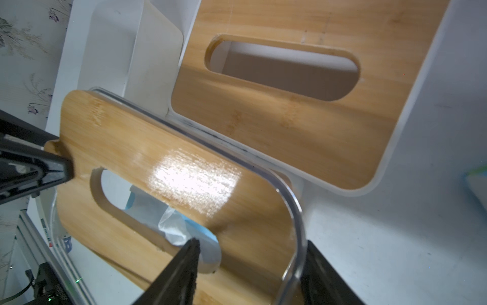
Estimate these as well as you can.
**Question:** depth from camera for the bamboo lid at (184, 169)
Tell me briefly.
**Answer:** Maybe 0.096 m.

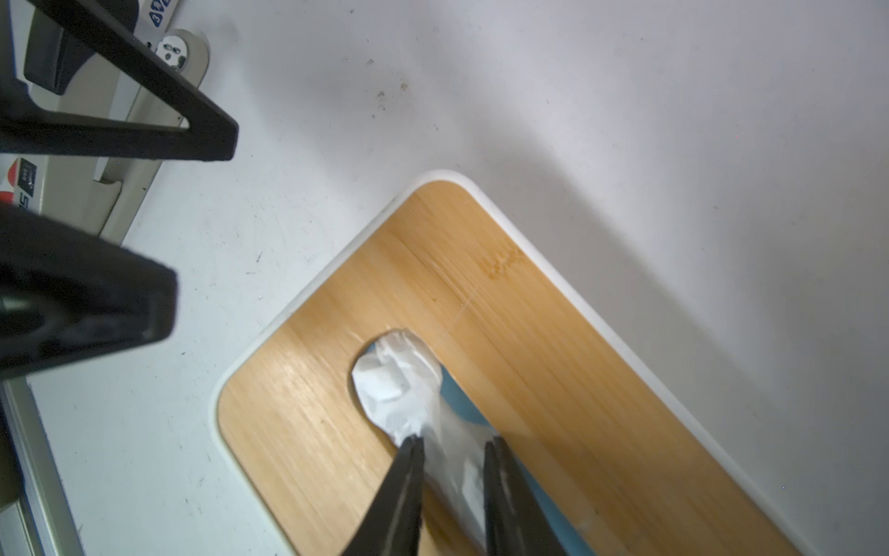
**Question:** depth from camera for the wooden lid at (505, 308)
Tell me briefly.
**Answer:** Maybe 0.095 m.

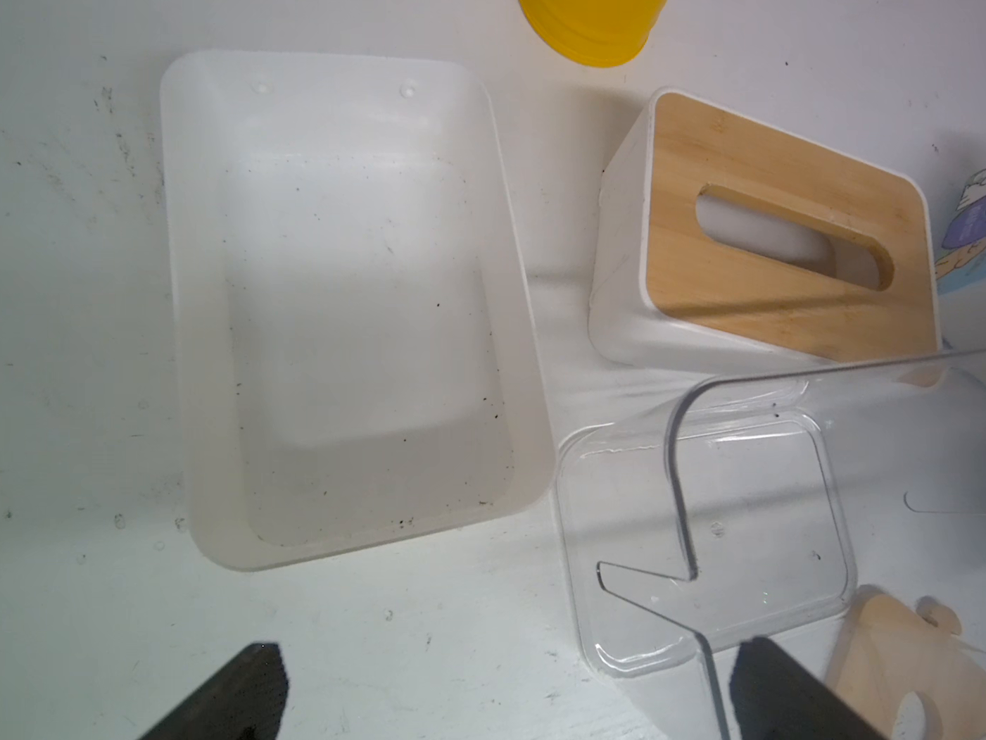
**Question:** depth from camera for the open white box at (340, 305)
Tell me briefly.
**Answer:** Maybe 0.228 m.

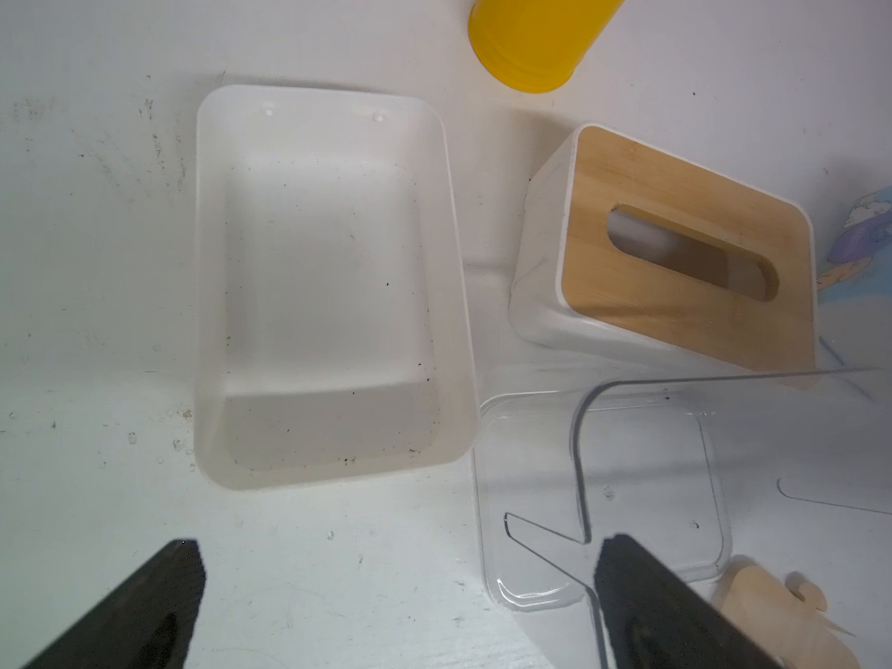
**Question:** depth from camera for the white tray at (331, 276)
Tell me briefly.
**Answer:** Maybe 0.255 m.

